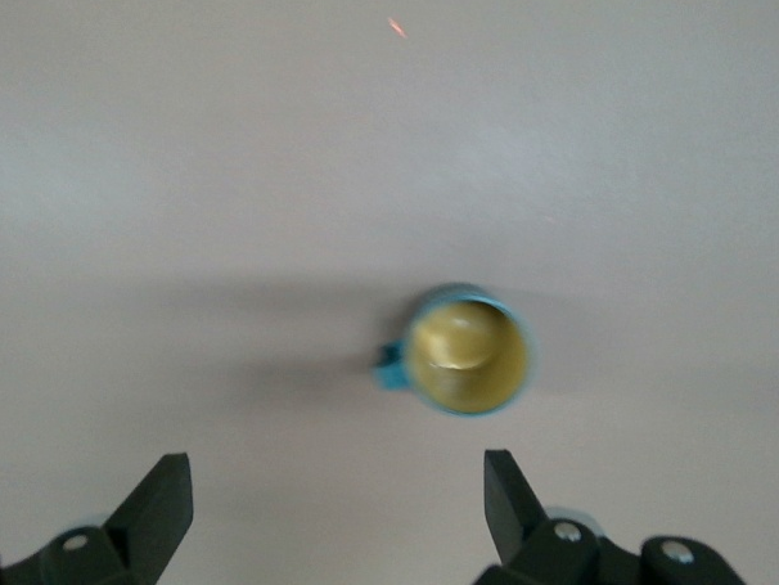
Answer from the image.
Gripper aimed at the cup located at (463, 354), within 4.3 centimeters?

No.

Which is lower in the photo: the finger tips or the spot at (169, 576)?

The spot at (169, 576).

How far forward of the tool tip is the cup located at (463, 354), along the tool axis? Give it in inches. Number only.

9.3

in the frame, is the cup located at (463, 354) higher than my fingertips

Yes.

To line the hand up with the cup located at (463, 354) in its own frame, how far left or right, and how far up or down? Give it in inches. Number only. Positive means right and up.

(3.5, -1.1)

